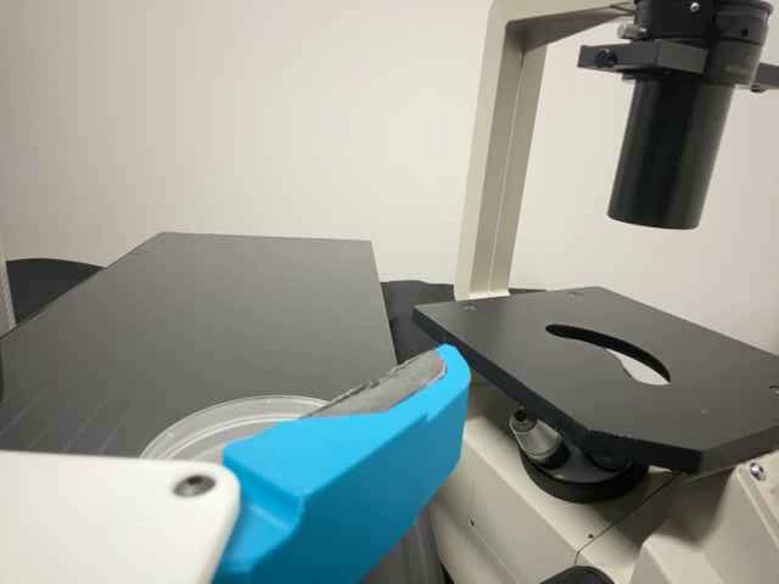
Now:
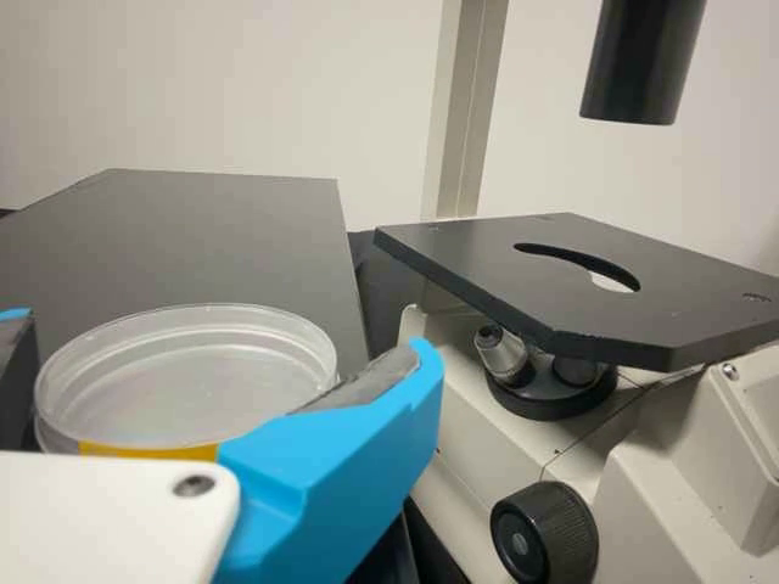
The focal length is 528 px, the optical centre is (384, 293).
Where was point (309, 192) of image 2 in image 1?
[347, 257]
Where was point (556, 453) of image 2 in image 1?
[590, 537]
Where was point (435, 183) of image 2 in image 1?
[469, 259]
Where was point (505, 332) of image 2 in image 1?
[540, 421]
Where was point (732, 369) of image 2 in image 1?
[759, 469]
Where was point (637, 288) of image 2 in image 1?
[667, 379]
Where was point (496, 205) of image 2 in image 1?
[524, 257]
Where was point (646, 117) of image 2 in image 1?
[670, 224]
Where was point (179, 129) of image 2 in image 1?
[222, 185]
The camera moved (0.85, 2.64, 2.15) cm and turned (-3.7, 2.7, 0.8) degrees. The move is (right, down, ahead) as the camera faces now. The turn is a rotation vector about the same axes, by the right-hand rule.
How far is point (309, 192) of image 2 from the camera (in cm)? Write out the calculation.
Same point in image 1: (347, 257)
Lens distortion: small
With the camera's turn undone = (347, 257) rotated by (3.7, -2.7, -0.8) degrees = (321, 223)
Parallax in y = 223 - 192 = 31 px
Pixels from centre = 223 - 293 = -70 px
Depth = (focal length * move down - pixels from centre * move ahead) / parallax = (528 * 2.64 - (-70) * 2.15) / 31 = (1393.92 - (-150.5)) / 31 = 1544.42 / 31 = 49.8 cm
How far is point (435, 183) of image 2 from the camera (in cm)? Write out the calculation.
Same point in image 1: (469, 259)
Lens distortion: small
With the camera's turn undone = (469, 259) rotated by (3.7, -2.7, -0.8) degrees = (443, 224)
Parallax in y = 224 - 183 = 41 px
Pixels from centre = 224 - 293 = -69 px
Depth = (focal length * move down - pixels from centre * move ahead) / parallax = (528 * 2.64 - (-69) * 2.15) / 41 = (1393.92 - (-148.35)) / 41 = 1542.27 / 41 = 37.6 cm
